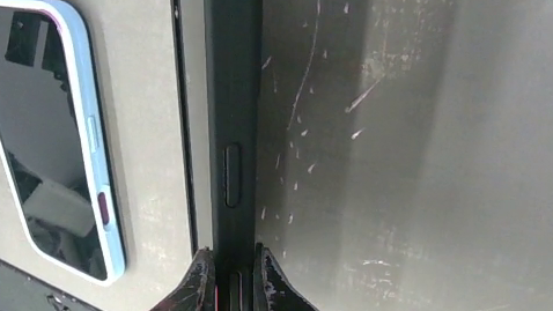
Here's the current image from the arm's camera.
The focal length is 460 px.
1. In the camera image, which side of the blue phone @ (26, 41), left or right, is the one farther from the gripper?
left
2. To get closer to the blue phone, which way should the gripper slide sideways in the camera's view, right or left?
left
